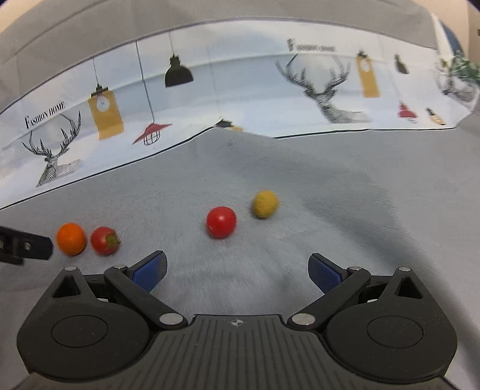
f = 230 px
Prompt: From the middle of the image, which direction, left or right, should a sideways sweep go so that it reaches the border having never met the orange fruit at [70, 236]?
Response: right

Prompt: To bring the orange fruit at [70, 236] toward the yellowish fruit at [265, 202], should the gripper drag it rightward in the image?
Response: yes

